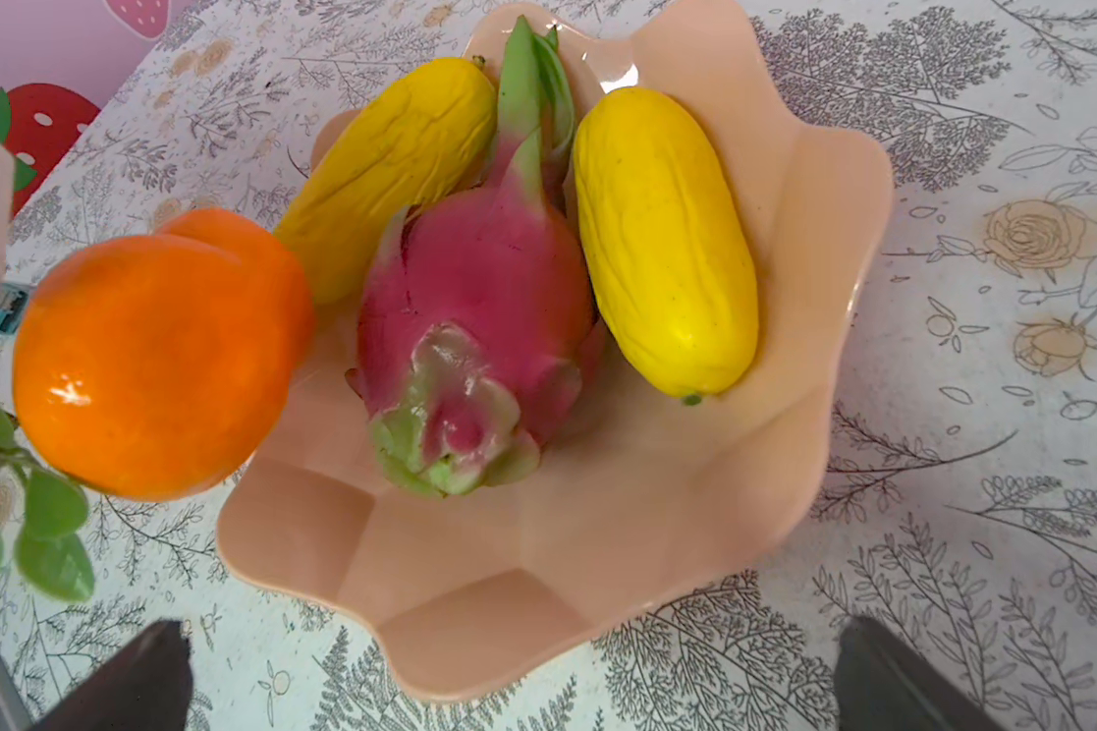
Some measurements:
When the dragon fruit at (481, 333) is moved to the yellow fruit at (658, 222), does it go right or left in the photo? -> right
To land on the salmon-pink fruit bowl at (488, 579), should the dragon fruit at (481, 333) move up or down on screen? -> down
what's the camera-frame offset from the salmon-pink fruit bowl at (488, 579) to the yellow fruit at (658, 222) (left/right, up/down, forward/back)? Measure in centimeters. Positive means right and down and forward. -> 5, -11, -1
